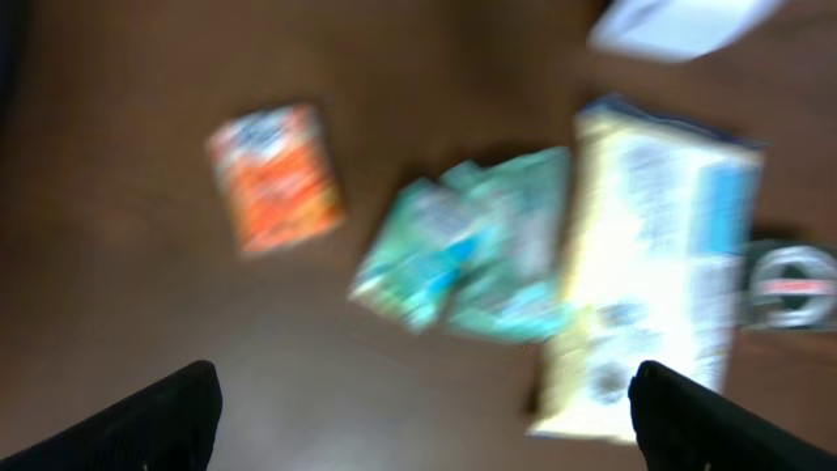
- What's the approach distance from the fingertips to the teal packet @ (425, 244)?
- About 15.0 cm, forward only.
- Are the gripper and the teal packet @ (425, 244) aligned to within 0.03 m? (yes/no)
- No.
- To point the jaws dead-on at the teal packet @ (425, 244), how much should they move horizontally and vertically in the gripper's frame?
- It's 0.3 cm to the right and 4.1 cm down in the gripper's frame.
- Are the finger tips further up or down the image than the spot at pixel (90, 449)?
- In the image, the finger tips appear further up.
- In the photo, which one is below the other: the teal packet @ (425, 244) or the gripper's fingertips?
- In the photo, the gripper's fingertips are below the teal packet @ (425, 244).
